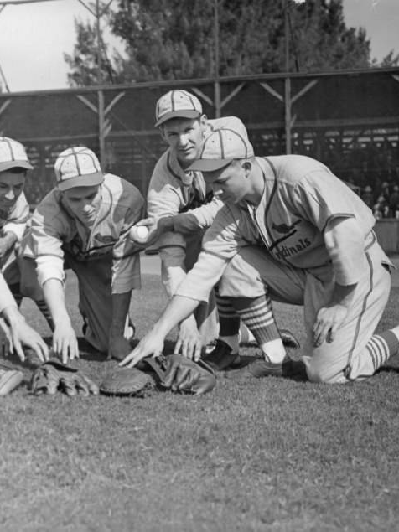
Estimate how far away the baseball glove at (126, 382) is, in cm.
487.1
